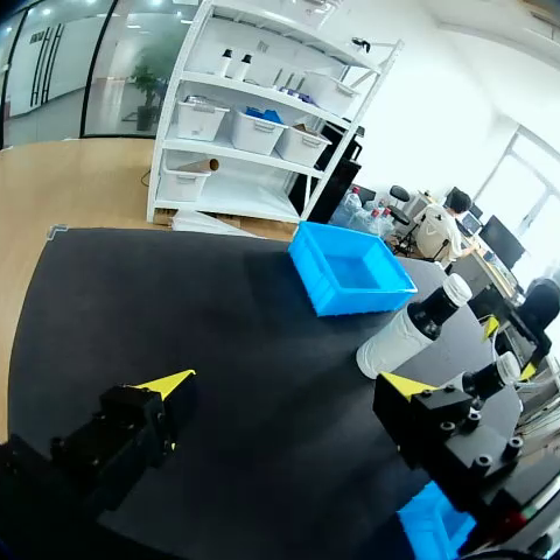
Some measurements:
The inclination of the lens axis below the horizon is 41°.
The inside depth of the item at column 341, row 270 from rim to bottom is 67 mm.
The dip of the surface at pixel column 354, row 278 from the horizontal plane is 1°.
